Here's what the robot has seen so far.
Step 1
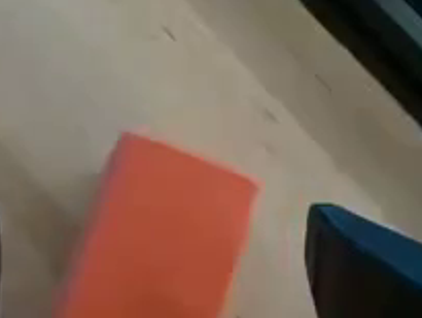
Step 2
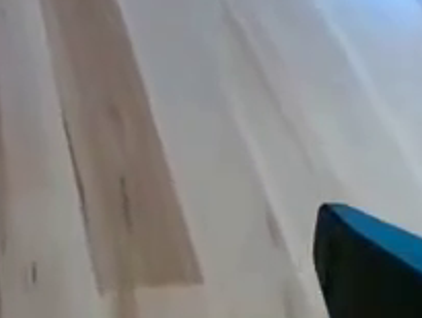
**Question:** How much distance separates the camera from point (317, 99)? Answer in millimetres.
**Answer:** 363

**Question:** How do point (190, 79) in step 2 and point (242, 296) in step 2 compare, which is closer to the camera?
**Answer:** point (242, 296) in step 2

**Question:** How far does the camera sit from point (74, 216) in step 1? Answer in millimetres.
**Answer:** 152

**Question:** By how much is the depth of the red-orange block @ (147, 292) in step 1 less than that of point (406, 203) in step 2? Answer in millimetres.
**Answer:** 218

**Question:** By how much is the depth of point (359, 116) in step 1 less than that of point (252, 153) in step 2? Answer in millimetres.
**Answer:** 139

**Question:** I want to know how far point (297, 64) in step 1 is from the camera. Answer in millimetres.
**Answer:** 179

